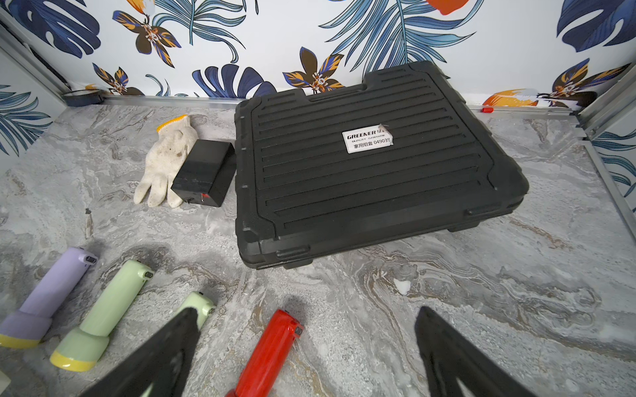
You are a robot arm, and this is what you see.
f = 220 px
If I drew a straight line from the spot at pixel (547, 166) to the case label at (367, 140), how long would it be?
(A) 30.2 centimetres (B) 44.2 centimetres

A

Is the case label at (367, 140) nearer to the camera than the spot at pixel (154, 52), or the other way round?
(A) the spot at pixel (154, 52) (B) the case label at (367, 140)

B

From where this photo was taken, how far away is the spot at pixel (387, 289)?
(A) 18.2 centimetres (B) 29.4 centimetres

B

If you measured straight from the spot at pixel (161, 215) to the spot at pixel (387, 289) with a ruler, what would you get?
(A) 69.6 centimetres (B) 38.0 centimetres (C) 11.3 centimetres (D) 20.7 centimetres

B

